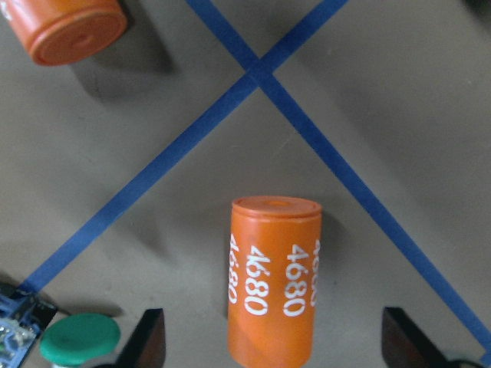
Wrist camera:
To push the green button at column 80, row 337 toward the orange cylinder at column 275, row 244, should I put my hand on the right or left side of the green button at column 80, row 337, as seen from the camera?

left

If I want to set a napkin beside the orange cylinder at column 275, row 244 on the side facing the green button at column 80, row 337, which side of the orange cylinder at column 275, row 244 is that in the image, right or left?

left

